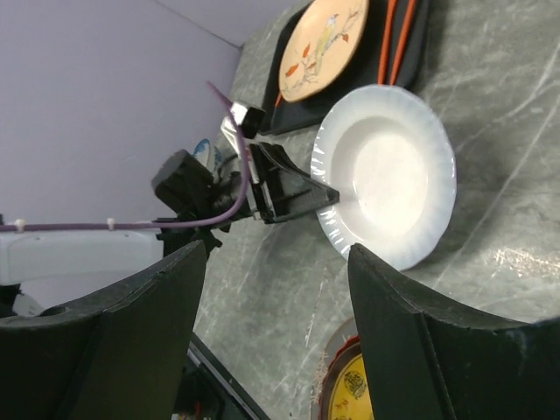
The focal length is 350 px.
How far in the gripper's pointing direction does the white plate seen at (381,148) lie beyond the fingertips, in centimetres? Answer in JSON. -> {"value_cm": 19.5}
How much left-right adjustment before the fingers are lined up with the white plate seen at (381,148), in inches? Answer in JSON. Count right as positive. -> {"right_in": 4.0}
